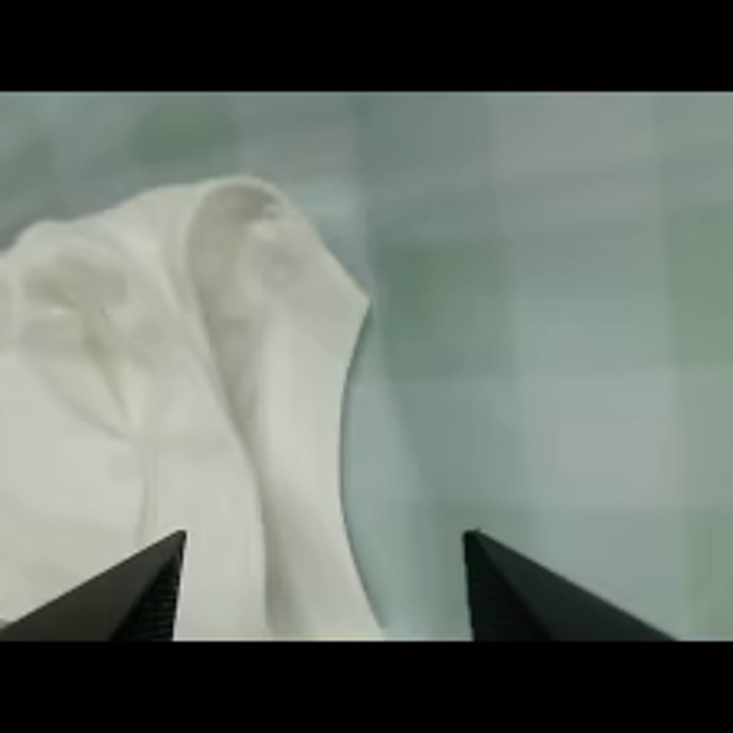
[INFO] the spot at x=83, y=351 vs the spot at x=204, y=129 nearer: The spot at x=204, y=129.
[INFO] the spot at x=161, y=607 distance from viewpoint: 0.17 meters.
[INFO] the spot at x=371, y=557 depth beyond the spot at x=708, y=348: 0.06 meters.
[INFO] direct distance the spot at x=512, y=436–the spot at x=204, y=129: 0.14 meters.
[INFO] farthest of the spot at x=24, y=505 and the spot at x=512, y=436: The spot at x=24, y=505.
